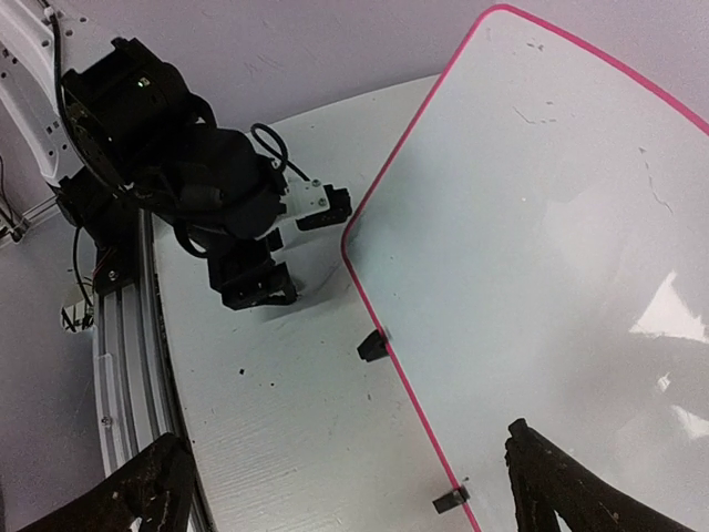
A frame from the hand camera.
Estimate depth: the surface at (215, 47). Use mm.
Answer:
526
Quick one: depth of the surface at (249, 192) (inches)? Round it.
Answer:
9
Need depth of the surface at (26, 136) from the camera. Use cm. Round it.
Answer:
30
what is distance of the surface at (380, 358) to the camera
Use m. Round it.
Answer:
0.37
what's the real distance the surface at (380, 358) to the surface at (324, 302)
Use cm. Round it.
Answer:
9
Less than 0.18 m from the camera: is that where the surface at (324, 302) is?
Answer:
no
